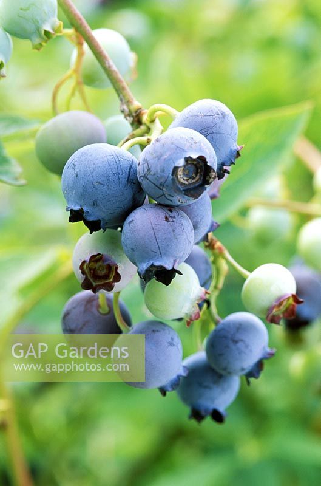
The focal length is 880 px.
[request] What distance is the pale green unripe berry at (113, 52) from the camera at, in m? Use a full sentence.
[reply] The camera sees the pale green unripe berry at (113, 52) at a depth of 0.186 m.
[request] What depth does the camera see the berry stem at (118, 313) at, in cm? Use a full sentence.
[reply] Relative to the camera, the berry stem at (118, 313) sits at a depth of 17.0 cm.
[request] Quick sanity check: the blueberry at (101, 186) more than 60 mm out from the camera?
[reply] Yes
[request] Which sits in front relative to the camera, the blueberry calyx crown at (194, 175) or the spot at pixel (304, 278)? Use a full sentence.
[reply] Between the blueberry calyx crown at (194, 175) and the spot at pixel (304, 278), the one more in the foreground is the blueberry calyx crown at (194, 175).
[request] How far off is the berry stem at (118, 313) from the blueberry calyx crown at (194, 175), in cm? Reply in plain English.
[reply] Straight-line distance, the blueberry calyx crown at (194, 175) to the berry stem at (118, 313): 3.8 cm.
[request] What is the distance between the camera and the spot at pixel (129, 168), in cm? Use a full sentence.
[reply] The spot at pixel (129, 168) has a depth from the camera of 14.7 cm.
